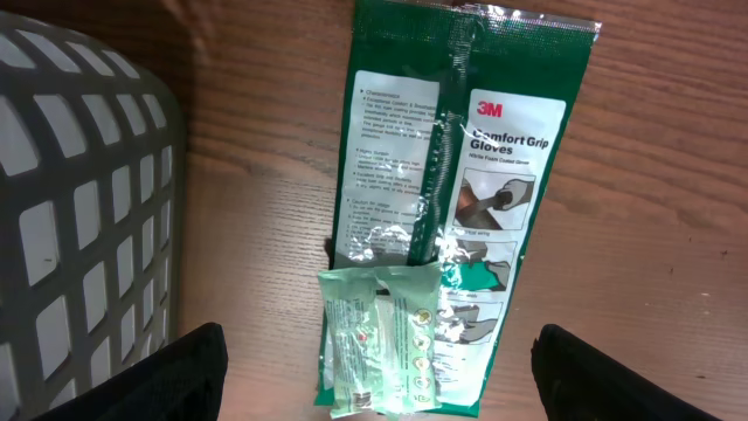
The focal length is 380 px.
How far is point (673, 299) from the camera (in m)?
0.29
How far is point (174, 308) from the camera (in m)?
0.27
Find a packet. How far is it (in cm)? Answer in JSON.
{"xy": [465, 71], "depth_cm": 22.4}
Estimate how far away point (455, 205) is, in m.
0.25
